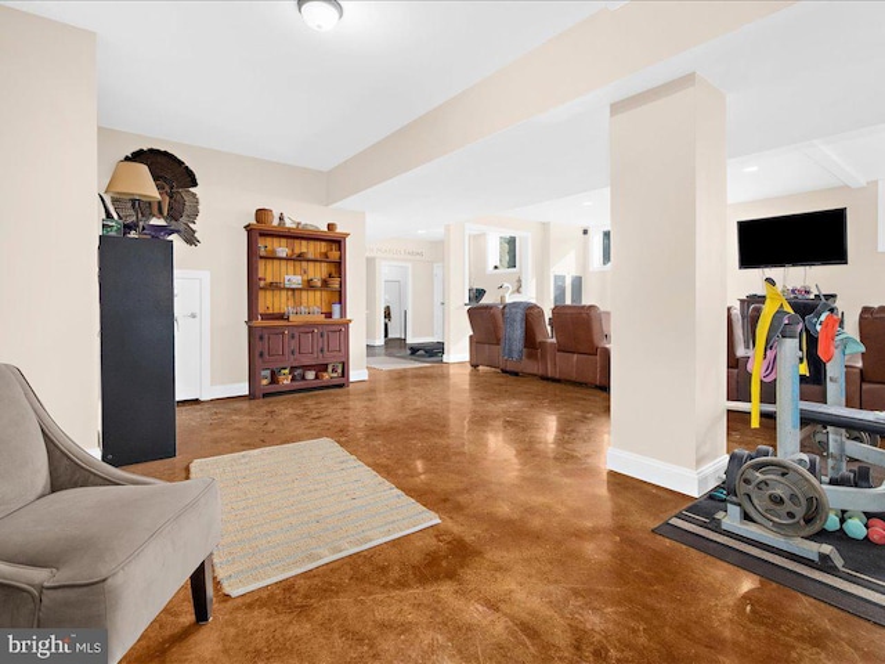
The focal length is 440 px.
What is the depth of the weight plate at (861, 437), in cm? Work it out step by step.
Opposite edges: (846, 433), (880, 441)
Physical span ≈ 20.0 cm
Span in the image = √((880 - 846)² + (441 - 433)²) = 35 px
Depth = focal length · physical span / span in the image = 440 · 20.0 / 35 = 251.4 cm
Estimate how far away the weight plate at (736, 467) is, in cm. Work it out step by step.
Opposite edges: (745, 449), (727, 493)
Physical span ≈ 21.7 cm
Span in the image = √((745 - 727)² + (493 - 449)²) = 48 px
Depth = focal length · physical span / span in the image = 440 · 21.7 / 48 = 198.9 cm
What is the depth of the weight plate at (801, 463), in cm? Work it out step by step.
Opposite edges: (790, 455), (817, 471)
Physical span ≈ 13.6 cm
Span in the image = √((817 - 790)² + (471 - 455)²) = 31 px
Depth = focal length · physical span / span in the image = 440 · 13.6 / 31 = 193.0 cm
